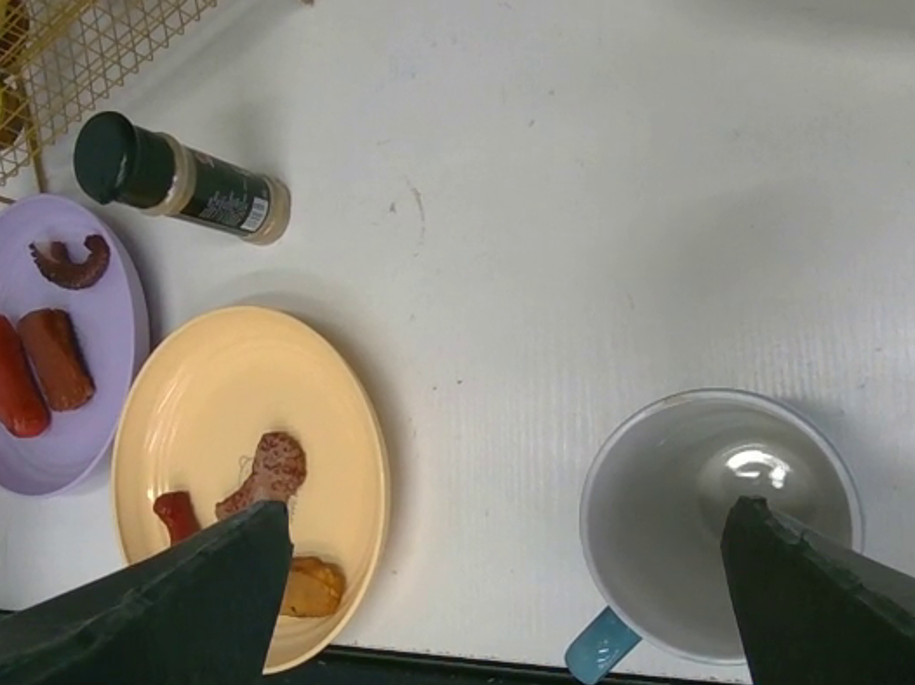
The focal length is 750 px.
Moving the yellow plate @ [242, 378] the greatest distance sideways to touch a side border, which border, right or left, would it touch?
right
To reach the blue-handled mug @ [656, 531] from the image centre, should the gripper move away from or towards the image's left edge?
away from
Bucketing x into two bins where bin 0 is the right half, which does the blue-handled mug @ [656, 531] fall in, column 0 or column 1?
column 0
